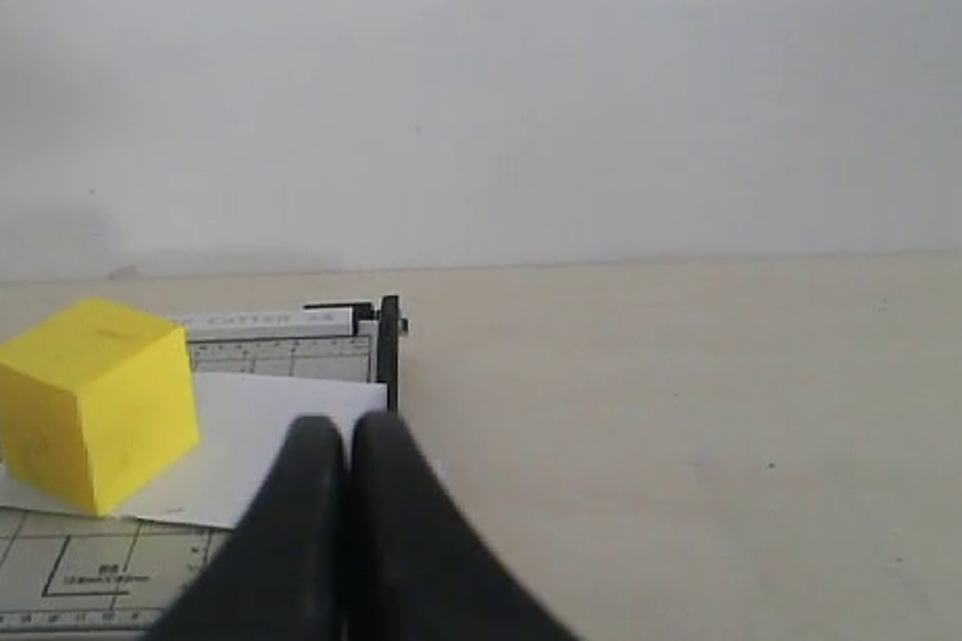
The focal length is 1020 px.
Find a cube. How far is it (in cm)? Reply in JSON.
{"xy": [92, 386], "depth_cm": 40.5}
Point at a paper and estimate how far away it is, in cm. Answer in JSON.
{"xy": [244, 411], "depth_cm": 48.5}
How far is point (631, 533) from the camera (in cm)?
44.7
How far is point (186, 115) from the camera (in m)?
0.668
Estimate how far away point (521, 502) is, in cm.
47.2
